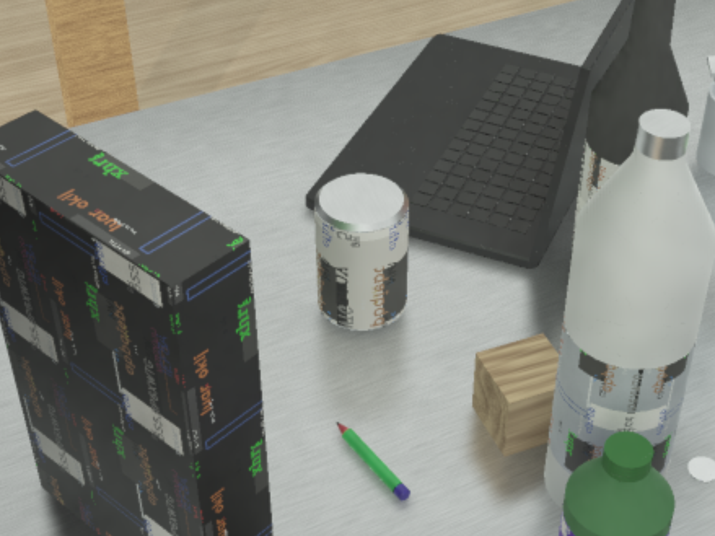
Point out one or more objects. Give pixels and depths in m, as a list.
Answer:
- laptop (489,137): 1.269 m
- can (362,251): 1.019 m
- coin (704,470): 0.953 m
- box (131,357): 0.744 m

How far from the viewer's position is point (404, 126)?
4.218 ft

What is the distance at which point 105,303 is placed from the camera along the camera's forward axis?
2.404ft

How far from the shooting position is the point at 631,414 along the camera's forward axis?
33.23 inches

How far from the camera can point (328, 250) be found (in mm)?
1032

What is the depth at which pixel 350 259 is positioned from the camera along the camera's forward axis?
1025 mm

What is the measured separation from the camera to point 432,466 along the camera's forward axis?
0.963 meters

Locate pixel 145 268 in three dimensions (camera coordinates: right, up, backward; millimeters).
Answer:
(-107, 0, -683)

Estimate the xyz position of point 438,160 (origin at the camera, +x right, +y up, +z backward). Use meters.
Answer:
(0.077, 0.101, -1.240)

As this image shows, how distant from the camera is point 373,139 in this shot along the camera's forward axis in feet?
4.161

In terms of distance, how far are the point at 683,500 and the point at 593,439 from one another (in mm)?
116

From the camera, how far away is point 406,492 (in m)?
0.934
